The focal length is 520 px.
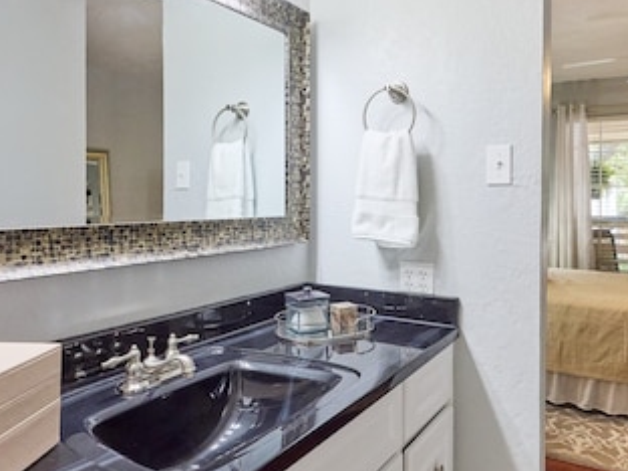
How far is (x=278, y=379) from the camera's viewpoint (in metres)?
1.27

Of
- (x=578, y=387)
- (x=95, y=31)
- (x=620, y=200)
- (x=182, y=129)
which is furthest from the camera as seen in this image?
(x=620, y=200)

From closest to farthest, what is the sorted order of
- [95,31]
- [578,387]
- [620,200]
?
[95,31] < [578,387] < [620,200]

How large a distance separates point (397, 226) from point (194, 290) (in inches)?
24.6

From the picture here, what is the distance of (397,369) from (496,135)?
0.75 meters

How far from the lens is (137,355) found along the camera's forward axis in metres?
1.20

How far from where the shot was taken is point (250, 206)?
1.65 meters

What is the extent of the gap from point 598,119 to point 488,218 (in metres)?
4.21

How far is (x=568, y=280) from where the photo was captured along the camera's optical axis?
355cm

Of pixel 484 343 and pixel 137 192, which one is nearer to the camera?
pixel 137 192

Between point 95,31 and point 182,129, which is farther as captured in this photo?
point 182,129

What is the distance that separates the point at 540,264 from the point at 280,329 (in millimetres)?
776

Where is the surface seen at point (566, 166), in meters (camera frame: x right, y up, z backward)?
(2.56, 0.71, -5.01)

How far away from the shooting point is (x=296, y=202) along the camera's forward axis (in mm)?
1807

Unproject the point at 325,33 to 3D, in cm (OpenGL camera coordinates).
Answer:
(4, 72, -179)

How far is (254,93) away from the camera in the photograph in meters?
1.66

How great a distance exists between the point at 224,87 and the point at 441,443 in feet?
4.00

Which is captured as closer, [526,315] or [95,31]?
[95,31]

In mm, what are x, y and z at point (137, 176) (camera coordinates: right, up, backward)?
(-432, 153, -1309)

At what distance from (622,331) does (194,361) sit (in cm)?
251

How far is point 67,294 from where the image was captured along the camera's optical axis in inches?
45.2

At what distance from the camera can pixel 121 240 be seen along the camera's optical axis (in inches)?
50.2

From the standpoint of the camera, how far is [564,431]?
278 cm
